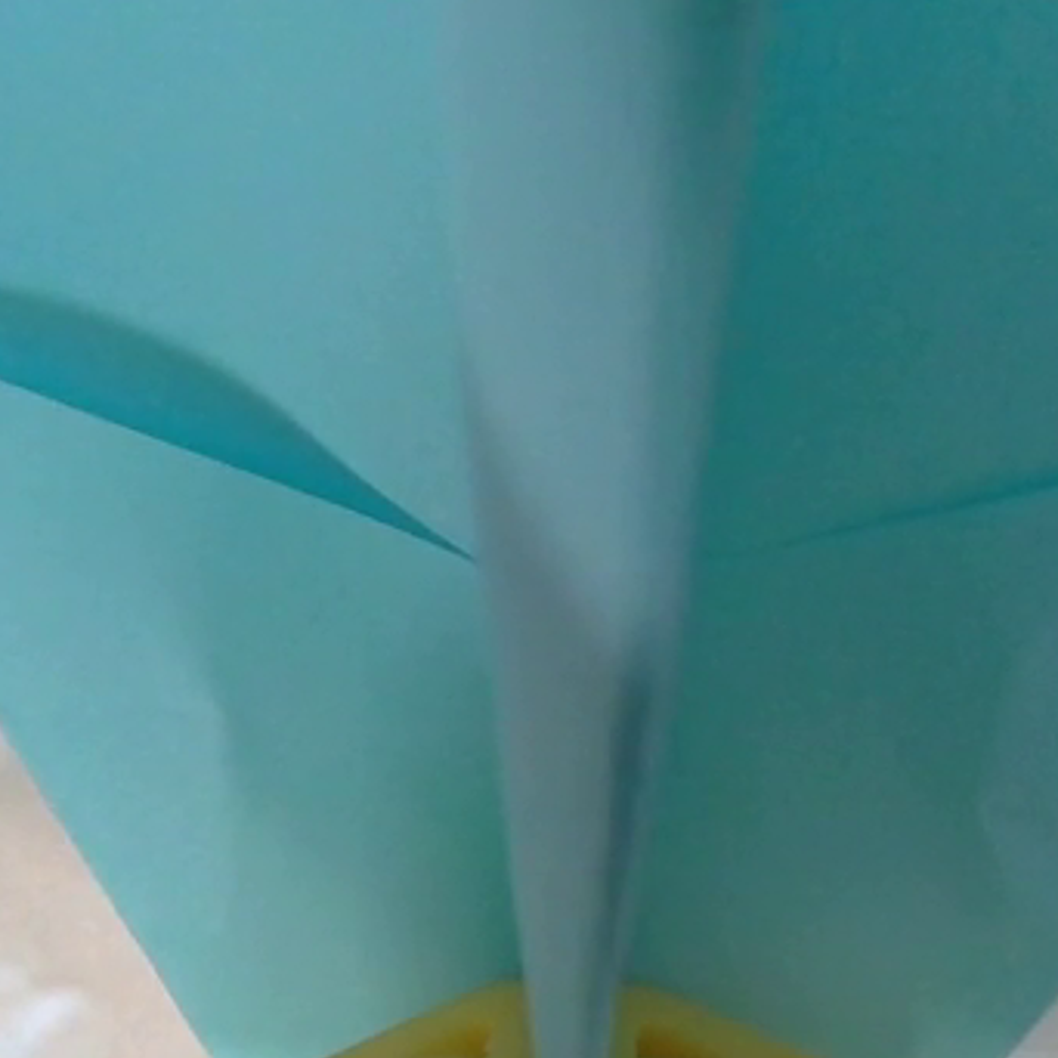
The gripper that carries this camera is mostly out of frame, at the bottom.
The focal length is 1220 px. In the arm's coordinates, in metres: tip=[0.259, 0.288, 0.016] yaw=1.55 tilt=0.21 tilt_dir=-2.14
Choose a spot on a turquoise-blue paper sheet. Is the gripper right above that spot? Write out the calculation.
Turquoise-blue paper sheet: at (598, 409)
Spot straight below the gripper: (585, 980)
Error right in the picture ≈ 0.001 m
Error up in the picture ≈ 0.048 m
Picture right, in the arm's axes = (cos(yaw), sin(yaw)) = (cos(1.55), sin(1.55)) = (0.021, 1.000)
Picture up, in the arm's axes = (-sin(yaw), cos(yaw)) = (-1.000, 0.021)
Move = error right × picture right + error up × picture up = 0.001 × (0.021, 1.000) + 0.048 × (-1.000, 0.021) = (-0.048, 0.002) m
Goal = tip + move = (0.259, 0.288) + (-0.048, 0.002) = (0.211, 0.290) m
Distance to move = √((-0.048)² + 0.002²) = 0.048 m
Lined up (within 0.02 m)? 0.048 ≥ 0.02, so no
